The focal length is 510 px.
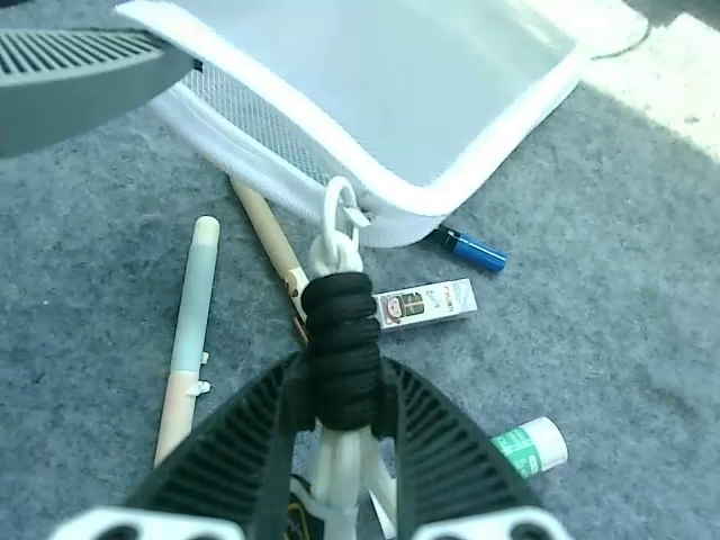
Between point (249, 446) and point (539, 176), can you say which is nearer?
point (249, 446)

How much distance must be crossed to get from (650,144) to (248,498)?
10.97 inches

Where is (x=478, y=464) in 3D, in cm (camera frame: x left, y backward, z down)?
(-1.8, -8.9, 3.4)

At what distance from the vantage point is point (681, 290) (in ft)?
0.820

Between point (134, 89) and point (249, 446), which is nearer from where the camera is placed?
point (249, 446)

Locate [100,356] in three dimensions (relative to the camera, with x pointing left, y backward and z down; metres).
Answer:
(0.117, -0.219, 0.037)

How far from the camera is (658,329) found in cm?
24.3

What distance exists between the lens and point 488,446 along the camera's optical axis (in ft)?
0.304

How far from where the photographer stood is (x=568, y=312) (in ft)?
0.791

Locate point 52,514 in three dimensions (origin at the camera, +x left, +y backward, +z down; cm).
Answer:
(12.7, -20.0, 9.7)

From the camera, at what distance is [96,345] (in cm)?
22.0

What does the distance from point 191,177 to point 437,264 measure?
127 mm

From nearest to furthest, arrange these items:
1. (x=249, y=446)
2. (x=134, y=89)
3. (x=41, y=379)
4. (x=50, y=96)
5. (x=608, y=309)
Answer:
(x=249, y=446), (x=50, y=96), (x=134, y=89), (x=41, y=379), (x=608, y=309)

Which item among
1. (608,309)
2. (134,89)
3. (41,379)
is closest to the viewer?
(134,89)

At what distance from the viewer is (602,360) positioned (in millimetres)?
235

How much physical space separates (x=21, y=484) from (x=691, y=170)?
1.143ft

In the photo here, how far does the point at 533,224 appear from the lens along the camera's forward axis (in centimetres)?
25.4

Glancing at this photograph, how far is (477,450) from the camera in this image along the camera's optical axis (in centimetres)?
9.2

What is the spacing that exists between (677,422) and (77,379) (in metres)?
0.264

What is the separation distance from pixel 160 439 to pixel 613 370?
200 millimetres

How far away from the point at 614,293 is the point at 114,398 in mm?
232

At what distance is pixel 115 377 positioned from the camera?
8.55 inches

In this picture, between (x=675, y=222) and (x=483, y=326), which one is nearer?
(x=483, y=326)
